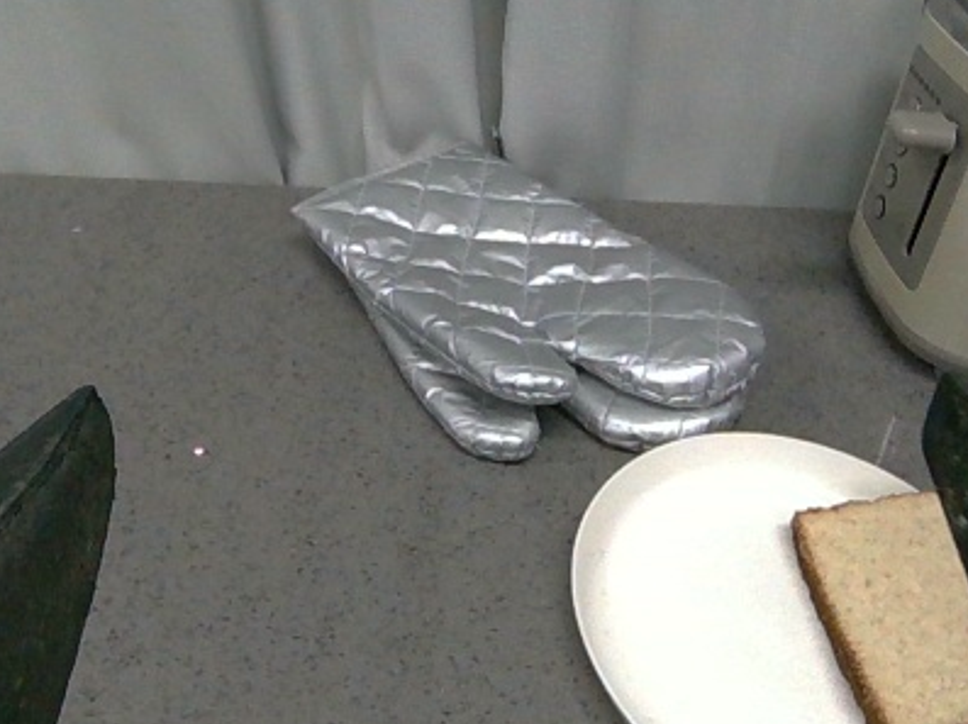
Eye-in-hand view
- Pushing the plate at pixel [705, 644] rightward: does that bring it nearer the image centre?
= no
- In a left-to-right mirrored copy of this picture, which half holds the part of the plate at pixel [705, 644]: right or left?
= left
